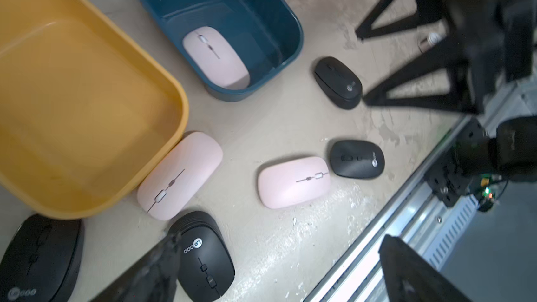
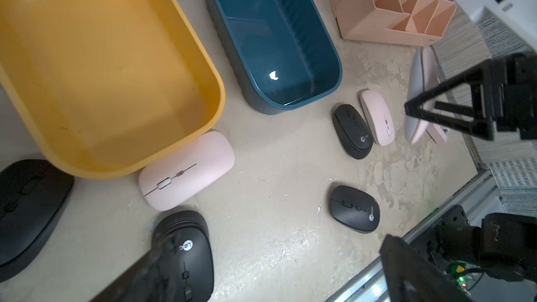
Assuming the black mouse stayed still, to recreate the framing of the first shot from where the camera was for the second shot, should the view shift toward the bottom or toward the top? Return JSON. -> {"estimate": "toward the bottom"}
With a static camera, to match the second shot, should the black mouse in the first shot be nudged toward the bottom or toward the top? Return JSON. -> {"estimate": "toward the bottom"}
